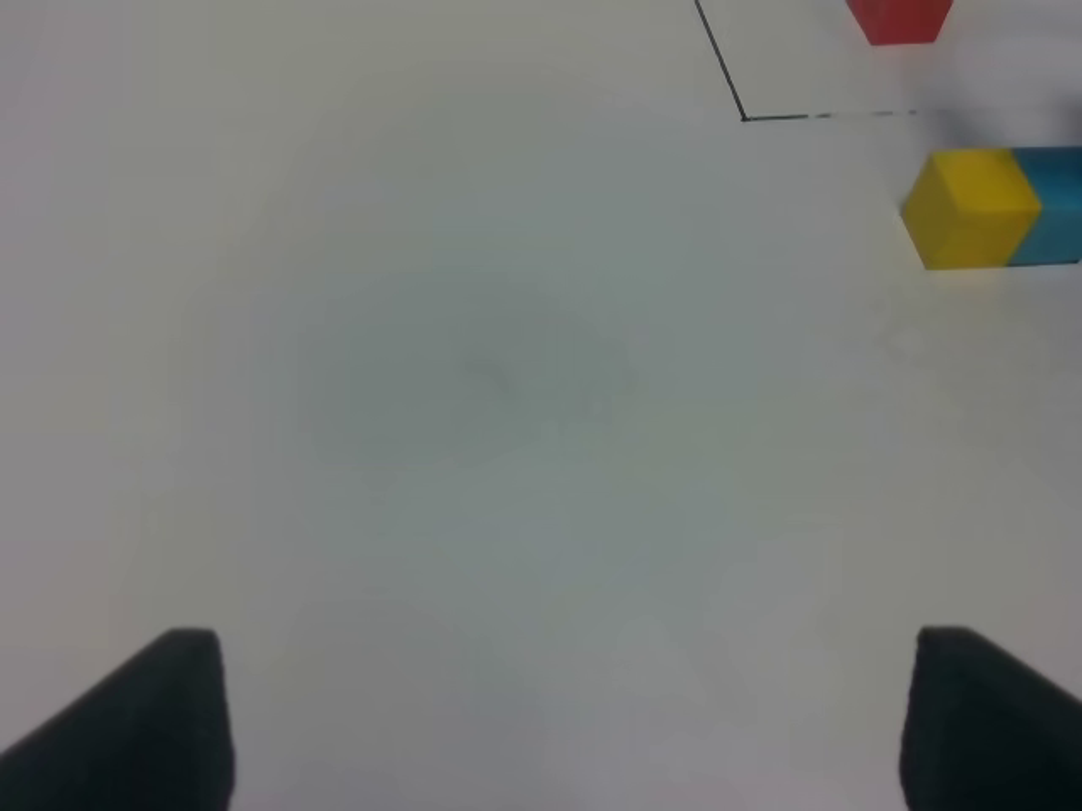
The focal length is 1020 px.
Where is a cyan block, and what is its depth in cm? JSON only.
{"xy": [1054, 168], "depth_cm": 44.3}
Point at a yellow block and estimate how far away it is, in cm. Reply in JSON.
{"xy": [971, 210], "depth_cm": 43.4}
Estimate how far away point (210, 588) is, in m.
0.338
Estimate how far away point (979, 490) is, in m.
0.388
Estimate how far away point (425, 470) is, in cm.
37.3
